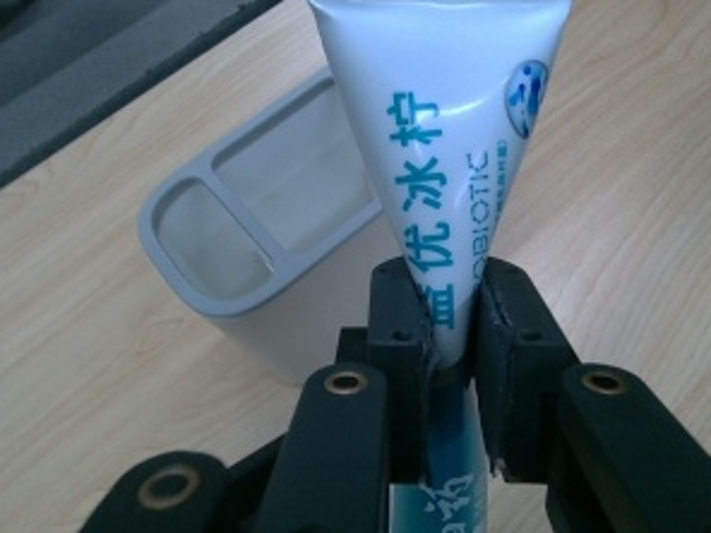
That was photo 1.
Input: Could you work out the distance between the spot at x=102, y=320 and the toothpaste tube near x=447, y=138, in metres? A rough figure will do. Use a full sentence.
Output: The toothpaste tube near x=447, y=138 lies at a distance from the spot at x=102, y=320 of about 0.31 metres.
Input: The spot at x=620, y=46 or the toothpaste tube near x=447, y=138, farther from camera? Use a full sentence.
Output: Ranking the spot at x=620, y=46 and the toothpaste tube near x=447, y=138 by depth, the farther comes out as the spot at x=620, y=46.
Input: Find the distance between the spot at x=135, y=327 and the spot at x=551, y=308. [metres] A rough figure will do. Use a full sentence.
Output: The segment joining the spot at x=135, y=327 and the spot at x=551, y=308 has a length of 0.25 metres.
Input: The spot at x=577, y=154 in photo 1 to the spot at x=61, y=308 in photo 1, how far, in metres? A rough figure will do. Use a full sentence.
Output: The spot at x=61, y=308 in photo 1 lies at a distance from the spot at x=577, y=154 in photo 1 of about 0.35 metres.
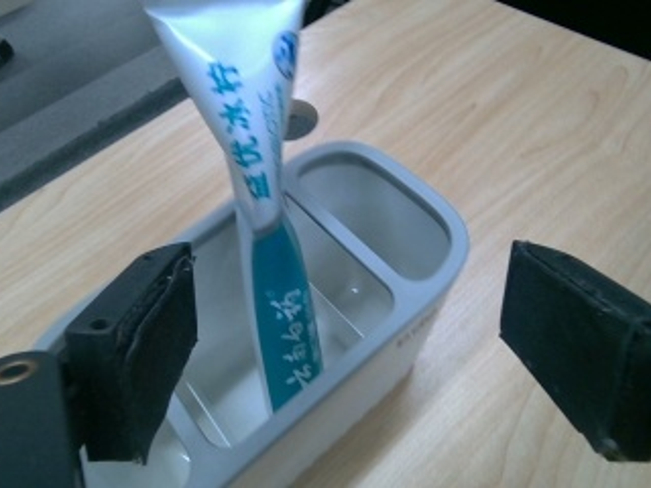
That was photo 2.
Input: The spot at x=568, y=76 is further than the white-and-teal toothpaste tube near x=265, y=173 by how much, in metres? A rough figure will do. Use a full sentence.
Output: Seen from the camera, the spot at x=568, y=76 lies further off than the white-and-teal toothpaste tube near x=265, y=173 by about 0.25 metres.
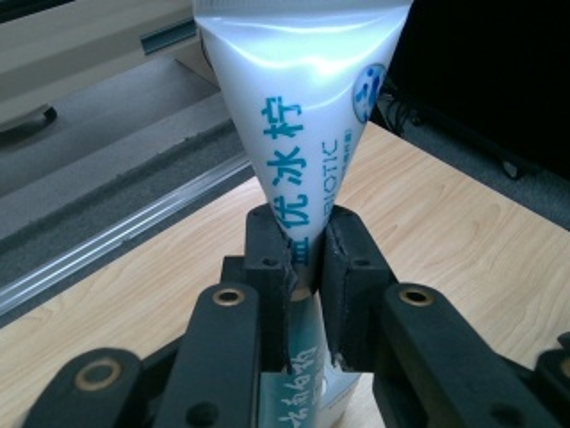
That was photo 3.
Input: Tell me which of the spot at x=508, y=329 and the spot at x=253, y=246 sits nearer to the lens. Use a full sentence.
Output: In the depth comparison of the spot at x=508, y=329 and the spot at x=253, y=246, the closer one is the spot at x=253, y=246.
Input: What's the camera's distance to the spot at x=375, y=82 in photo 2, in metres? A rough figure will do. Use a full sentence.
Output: The distance between the camera and the spot at x=375, y=82 in photo 2 comes out to 0.38 metres.
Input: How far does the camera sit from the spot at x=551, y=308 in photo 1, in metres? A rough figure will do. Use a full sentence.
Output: Along the camera's viewing axis, the spot at x=551, y=308 in photo 1 is 0.29 metres out.
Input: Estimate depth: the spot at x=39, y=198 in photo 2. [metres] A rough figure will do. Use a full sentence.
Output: The camera is separated from the spot at x=39, y=198 in photo 2 by 0.32 metres.
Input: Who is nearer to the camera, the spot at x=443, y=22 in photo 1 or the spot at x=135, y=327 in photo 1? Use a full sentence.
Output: Looking at the spot at x=443, y=22 in photo 1 and the spot at x=135, y=327 in photo 1, the camera sits closer to the spot at x=443, y=22 in photo 1.
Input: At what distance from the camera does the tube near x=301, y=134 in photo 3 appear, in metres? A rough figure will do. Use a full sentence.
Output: From the lens, the tube near x=301, y=134 in photo 3 is about 0.07 metres away.
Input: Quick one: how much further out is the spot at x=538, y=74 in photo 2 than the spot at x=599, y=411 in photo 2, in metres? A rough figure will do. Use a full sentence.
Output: Behind the spot at x=599, y=411 in photo 2, at a greater camera distance, sits the spot at x=538, y=74 in photo 2, by 0.30 metres.
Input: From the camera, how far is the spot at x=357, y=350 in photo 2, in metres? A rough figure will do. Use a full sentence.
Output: The depth of the spot at x=357, y=350 in photo 2 is 0.13 metres.
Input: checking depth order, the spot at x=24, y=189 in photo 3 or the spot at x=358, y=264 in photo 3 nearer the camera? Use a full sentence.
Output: In the comparison between the spot at x=24, y=189 in photo 3 and the spot at x=358, y=264 in photo 3, the closer to the camera is the spot at x=358, y=264 in photo 3.
